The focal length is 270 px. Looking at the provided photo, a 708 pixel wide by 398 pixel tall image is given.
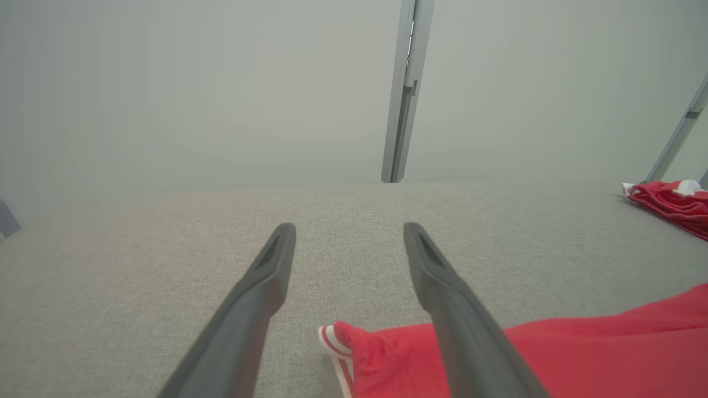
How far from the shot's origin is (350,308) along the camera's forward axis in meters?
0.209

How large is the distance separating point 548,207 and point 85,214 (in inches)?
24.64

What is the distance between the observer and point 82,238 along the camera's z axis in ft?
0.916

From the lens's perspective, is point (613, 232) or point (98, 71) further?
point (98, 71)

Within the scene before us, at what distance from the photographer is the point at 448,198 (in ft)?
1.267

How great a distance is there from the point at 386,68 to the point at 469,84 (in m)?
0.224

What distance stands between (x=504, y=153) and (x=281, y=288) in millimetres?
874

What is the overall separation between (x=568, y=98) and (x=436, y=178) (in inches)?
16.73

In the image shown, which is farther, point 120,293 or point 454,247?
point 454,247

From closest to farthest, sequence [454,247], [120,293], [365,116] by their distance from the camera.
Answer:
1. [120,293]
2. [454,247]
3. [365,116]

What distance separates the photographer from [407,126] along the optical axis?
0.703 m

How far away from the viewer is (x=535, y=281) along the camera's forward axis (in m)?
0.243

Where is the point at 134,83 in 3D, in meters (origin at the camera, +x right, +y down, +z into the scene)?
(-0.457, -0.269, 0.537)

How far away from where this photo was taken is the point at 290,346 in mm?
181

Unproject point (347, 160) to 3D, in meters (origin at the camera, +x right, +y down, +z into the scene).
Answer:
(-0.019, -0.138, 0.715)

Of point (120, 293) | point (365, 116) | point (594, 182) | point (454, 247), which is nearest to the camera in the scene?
point (120, 293)

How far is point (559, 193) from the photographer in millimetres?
435

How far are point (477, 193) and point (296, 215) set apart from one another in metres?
0.275

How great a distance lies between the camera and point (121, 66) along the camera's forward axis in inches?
20.38

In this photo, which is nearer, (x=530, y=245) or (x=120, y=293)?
(x=120, y=293)

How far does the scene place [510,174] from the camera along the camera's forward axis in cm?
83.2

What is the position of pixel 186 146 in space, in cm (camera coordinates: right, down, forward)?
(-39.5, -15.5, 62.1)

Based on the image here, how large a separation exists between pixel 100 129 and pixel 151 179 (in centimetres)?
14.4
